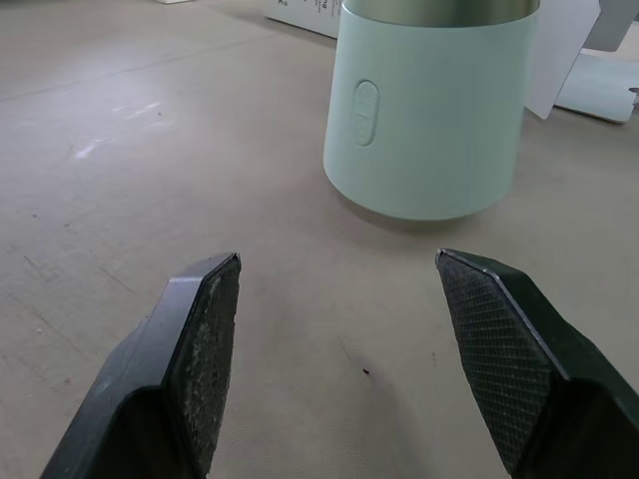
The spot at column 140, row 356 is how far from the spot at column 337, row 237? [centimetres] 10.6 centimetres
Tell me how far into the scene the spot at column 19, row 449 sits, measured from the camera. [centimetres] 9.5 centimetres
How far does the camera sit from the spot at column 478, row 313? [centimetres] 8.2 centimetres
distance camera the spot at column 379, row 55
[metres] 0.127 metres
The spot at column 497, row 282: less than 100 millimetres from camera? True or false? true
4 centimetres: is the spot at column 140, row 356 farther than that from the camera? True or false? true
